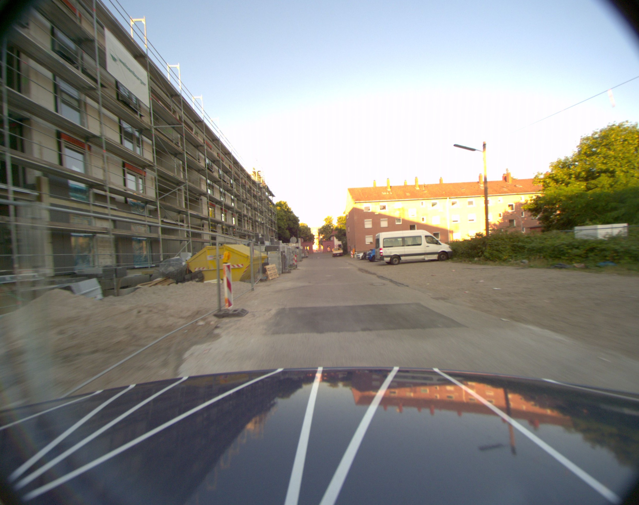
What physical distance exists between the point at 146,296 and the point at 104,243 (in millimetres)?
3582

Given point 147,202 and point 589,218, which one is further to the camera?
point 589,218

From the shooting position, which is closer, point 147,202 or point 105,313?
point 105,313

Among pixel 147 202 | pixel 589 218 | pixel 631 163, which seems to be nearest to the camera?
pixel 147 202

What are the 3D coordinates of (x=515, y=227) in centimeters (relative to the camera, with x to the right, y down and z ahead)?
(3467, -480, 3987)

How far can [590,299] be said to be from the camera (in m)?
5.52

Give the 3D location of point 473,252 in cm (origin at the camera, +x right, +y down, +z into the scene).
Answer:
(1041, -19, 1533)

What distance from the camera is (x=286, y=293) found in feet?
29.0

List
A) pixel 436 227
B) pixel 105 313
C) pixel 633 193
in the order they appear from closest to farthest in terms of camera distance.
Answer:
pixel 105 313 < pixel 633 193 < pixel 436 227

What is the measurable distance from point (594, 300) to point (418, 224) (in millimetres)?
36193

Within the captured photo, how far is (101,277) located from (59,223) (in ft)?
8.00

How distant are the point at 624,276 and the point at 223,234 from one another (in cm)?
2662

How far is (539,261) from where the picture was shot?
11.6 m

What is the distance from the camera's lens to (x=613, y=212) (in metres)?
13.7

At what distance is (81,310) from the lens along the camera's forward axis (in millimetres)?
4901

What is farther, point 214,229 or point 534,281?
point 214,229

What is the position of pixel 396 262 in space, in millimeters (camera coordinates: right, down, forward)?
(6331, 637, 18842)

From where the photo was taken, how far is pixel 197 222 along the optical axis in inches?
790

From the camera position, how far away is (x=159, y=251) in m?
13.9

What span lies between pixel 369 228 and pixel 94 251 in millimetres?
35224

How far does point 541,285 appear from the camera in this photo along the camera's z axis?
7220mm

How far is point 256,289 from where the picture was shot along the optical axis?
9.97 metres

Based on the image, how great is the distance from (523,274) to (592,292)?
3.58m
